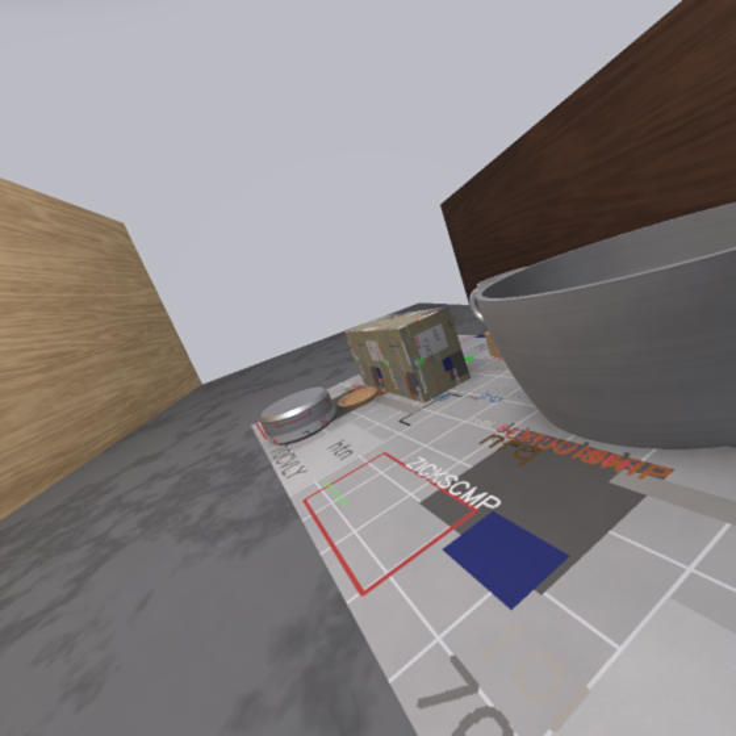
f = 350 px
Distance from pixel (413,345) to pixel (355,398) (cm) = 13.4
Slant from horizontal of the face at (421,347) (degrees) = 90
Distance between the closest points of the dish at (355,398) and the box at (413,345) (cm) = 0.7
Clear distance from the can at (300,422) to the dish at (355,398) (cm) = 0.6
